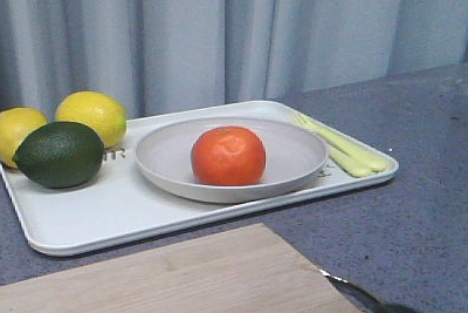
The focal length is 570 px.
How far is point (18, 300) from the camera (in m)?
0.39
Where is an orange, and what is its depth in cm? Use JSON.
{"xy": [227, 156], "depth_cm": 51.7}
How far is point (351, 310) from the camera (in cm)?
37.2
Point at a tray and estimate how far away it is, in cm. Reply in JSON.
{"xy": [118, 209], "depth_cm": 53.6}
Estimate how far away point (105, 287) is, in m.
0.41
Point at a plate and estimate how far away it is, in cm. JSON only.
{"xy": [295, 150], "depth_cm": 62.2}
